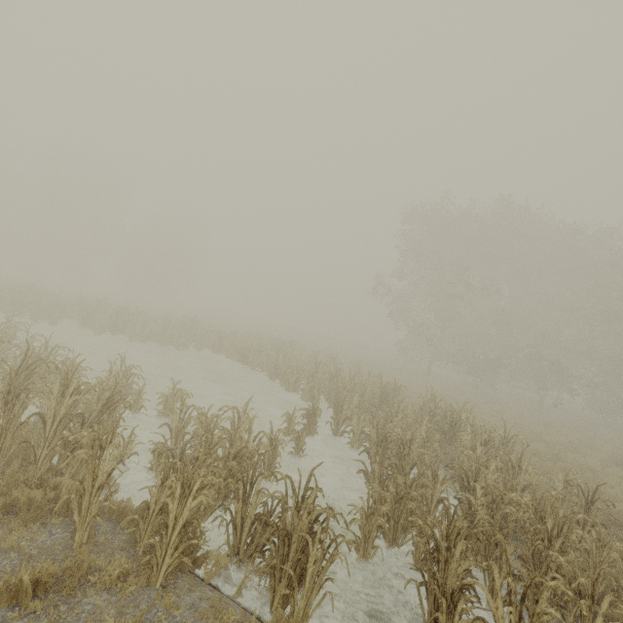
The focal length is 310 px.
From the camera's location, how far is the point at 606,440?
18.8 metres

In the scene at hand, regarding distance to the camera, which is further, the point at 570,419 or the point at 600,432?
the point at 570,419

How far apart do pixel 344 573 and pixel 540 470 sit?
28.5 feet

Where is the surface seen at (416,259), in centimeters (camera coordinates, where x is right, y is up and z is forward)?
(963, 479, 2866)

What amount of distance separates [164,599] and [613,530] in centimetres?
1046

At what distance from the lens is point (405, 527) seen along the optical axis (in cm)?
632

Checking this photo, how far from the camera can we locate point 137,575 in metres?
3.92

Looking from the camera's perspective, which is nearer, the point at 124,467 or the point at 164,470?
the point at 164,470

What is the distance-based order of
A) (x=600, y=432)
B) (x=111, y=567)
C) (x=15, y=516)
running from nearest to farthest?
(x=111, y=567), (x=15, y=516), (x=600, y=432)

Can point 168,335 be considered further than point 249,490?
Yes

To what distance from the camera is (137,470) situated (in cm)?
732

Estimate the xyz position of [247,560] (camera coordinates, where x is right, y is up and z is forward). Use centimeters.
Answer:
(-98, -383, 480)

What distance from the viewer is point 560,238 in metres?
27.1

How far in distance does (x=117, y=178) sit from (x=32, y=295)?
3161 cm

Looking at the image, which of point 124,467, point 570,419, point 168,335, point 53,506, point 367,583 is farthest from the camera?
point 570,419

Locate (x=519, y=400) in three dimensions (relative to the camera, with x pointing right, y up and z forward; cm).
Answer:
(1872, -802, 2806)

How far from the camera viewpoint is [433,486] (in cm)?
611

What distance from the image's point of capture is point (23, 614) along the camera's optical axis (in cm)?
321

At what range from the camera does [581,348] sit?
87.8 ft

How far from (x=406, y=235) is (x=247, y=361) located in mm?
19445

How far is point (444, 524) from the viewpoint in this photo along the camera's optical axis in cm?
445

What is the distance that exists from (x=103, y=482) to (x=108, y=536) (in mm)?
1014
